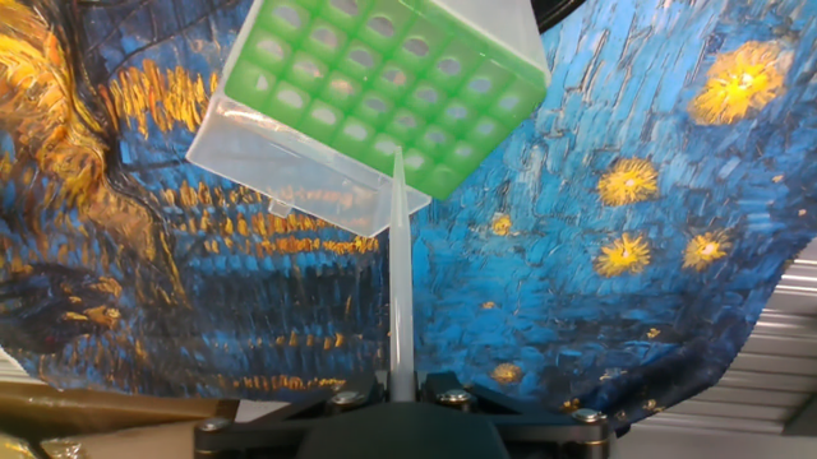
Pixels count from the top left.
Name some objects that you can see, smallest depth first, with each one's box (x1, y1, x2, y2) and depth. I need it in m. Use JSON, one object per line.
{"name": "green pipette tip box", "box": [216, 0, 549, 207], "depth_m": 0.250}
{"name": "brown cardboard box", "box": [0, 384, 237, 441], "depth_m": 1.101}

